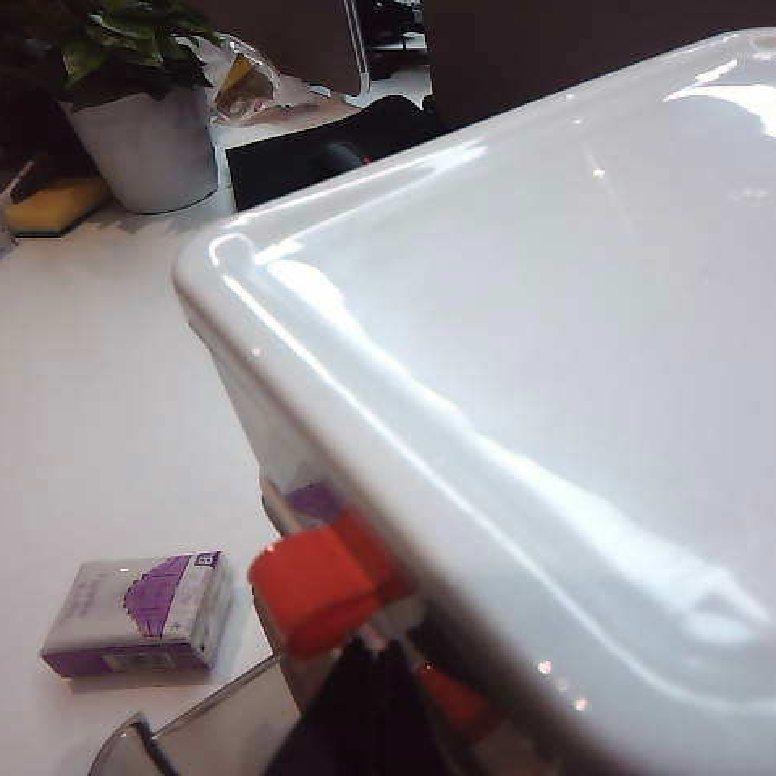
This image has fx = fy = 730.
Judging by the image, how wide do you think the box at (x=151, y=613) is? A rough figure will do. About 5 cm.
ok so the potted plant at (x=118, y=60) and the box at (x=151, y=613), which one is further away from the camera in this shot The potted plant, I'd say.
